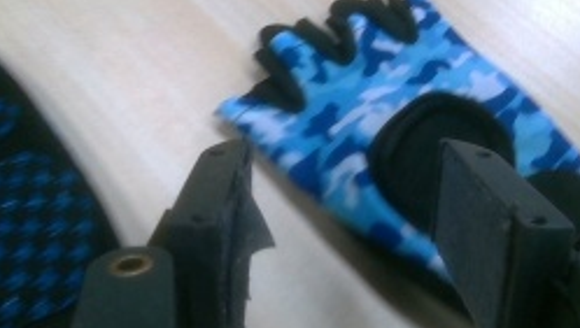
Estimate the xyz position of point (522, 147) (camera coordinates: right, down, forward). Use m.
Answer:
(0.075, -0.005, 0.161)

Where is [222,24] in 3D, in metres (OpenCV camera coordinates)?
(-0.024, -0.050, 0.181)

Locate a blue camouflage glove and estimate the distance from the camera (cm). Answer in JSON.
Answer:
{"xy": [399, 112], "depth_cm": 15.6}

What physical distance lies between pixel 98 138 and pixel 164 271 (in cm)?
10.1

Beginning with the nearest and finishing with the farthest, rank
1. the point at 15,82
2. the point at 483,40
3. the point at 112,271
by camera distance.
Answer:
the point at 112,271, the point at 15,82, the point at 483,40

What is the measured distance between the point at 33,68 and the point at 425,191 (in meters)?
0.128

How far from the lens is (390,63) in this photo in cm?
17.0

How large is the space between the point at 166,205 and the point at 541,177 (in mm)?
114

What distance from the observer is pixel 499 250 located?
2.95 inches

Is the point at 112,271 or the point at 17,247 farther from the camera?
the point at 17,247

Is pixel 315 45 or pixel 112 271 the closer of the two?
pixel 112 271

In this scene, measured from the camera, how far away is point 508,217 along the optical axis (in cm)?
7.3

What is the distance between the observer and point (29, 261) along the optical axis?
123 millimetres

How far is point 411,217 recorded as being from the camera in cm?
13.2

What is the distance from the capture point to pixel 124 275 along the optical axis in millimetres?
65

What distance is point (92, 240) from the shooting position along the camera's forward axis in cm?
12.6

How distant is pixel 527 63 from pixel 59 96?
16.9 cm

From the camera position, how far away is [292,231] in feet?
0.493
